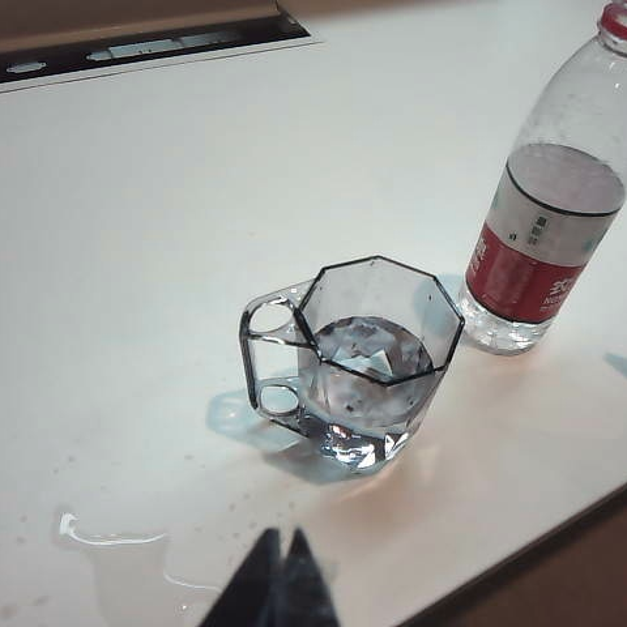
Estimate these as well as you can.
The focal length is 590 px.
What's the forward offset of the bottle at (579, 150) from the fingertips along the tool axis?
about 24cm
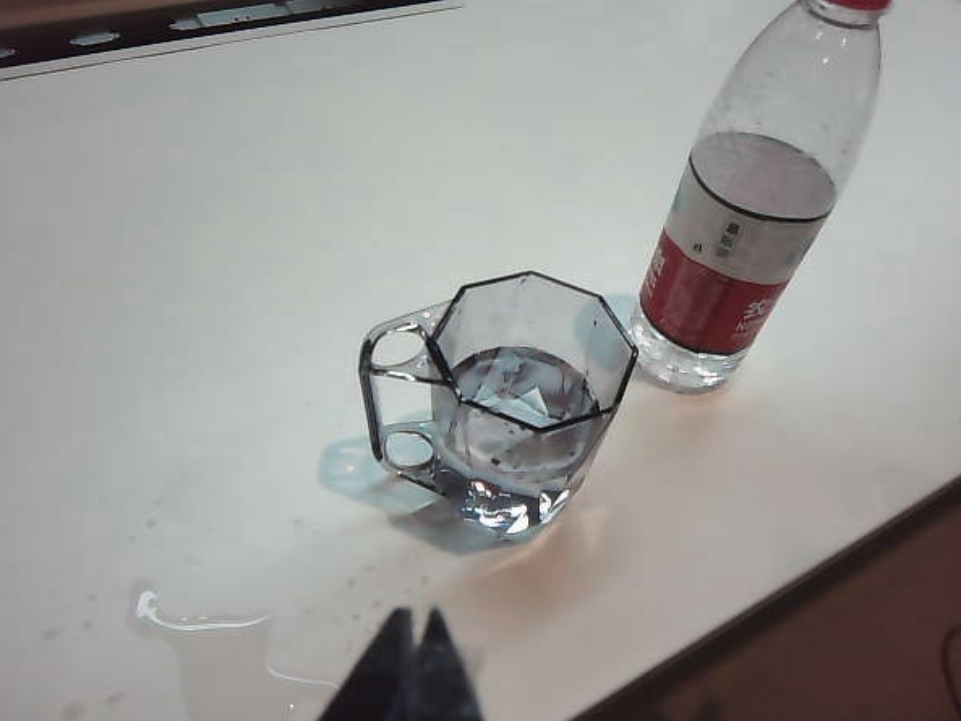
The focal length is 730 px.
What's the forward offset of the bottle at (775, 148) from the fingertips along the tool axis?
about 25cm
